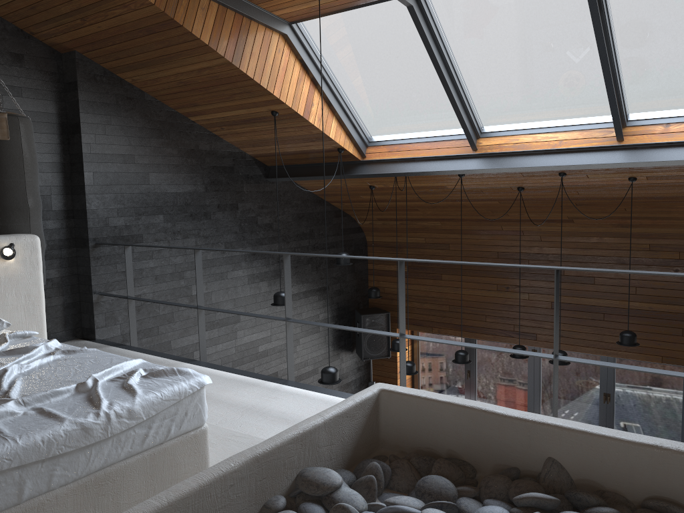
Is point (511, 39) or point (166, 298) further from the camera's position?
point (166, 298)

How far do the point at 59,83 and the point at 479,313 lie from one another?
5.83 meters

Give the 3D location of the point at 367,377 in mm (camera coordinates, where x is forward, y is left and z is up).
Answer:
(9387, -408, -1941)

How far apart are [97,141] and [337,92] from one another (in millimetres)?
2359

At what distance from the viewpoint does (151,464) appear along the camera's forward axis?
2101 millimetres

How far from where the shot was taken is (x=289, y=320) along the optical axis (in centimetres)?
418

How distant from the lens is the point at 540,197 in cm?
656

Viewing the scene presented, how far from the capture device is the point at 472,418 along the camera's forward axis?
203 cm

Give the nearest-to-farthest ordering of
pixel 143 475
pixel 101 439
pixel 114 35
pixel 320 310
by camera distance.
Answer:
pixel 101 439 → pixel 143 475 → pixel 114 35 → pixel 320 310

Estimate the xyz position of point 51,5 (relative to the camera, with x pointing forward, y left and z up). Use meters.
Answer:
(4.58, 2.24, 1.93)

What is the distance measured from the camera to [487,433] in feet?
6.55

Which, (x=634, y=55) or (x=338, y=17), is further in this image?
(x=338, y=17)

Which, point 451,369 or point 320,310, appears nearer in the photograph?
point 320,310

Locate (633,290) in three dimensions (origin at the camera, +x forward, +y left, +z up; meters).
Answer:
(7.07, -3.48, -0.43)

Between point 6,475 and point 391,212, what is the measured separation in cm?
688

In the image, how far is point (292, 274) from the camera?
778 centimetres

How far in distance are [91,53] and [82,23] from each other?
513 millimetres

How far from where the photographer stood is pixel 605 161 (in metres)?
5.07

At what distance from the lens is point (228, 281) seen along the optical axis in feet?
22.5

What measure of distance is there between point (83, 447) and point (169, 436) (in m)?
0.34

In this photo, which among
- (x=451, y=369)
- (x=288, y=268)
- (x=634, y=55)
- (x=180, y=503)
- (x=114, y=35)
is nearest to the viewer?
(x=180, y=503)

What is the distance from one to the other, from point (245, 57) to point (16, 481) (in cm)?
406

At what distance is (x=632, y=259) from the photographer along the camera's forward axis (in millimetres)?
7040
